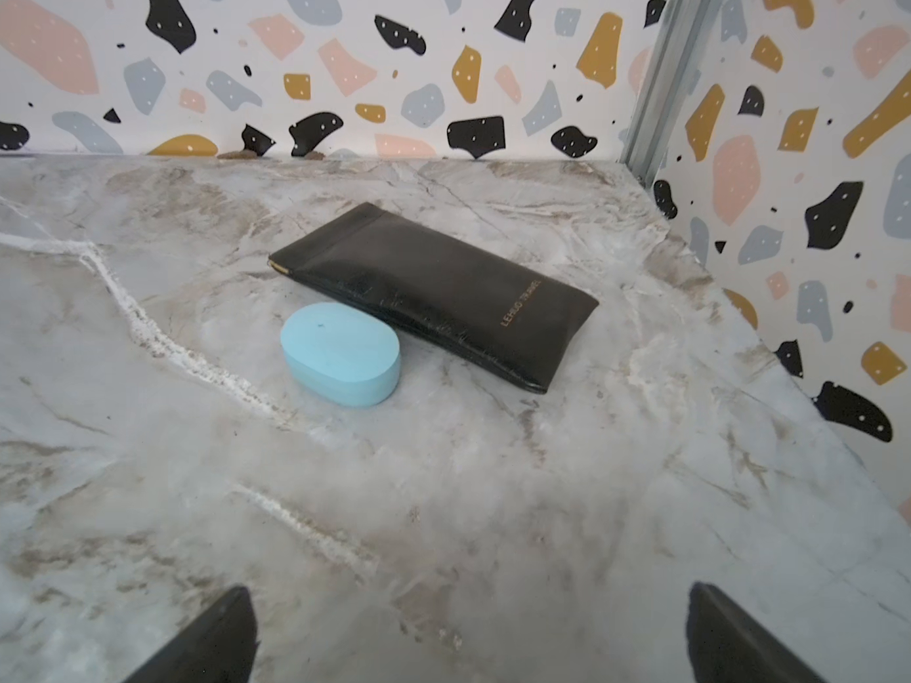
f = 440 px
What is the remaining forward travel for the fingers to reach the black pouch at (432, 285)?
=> 16.9cm
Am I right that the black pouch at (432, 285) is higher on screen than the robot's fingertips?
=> yes
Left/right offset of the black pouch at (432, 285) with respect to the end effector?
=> 2.4cm to the left
